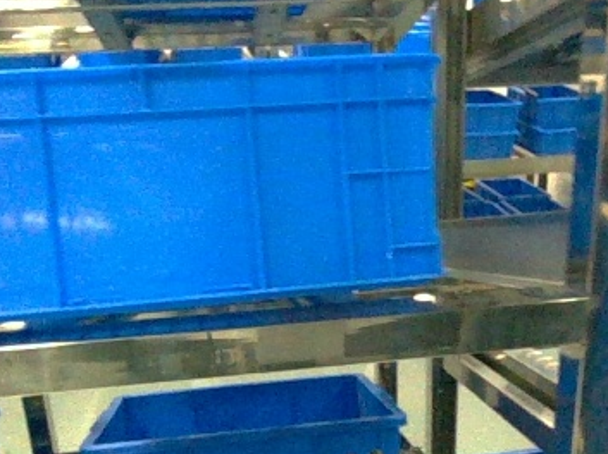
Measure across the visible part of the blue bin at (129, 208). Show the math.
Actual span ≈ 16.1 cm
Endpoints: (123, 67), (134, 310)
Span in the image = sqrt((134 - 123)^2 + (310 - 67)^2) = 243 px
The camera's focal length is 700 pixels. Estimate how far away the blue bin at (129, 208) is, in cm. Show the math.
Distance from the camera = focal length * actual span / span in the image = 700 * 16.1 / 243 = 46.4 cm
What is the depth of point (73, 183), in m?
0.462
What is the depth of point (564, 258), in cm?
66.4
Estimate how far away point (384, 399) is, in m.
1.115
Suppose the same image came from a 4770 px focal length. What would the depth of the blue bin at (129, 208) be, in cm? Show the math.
Distance from the camera = focal length * actual span / span in the image = 4770 * 16.1 / 243 = 316.0 cm
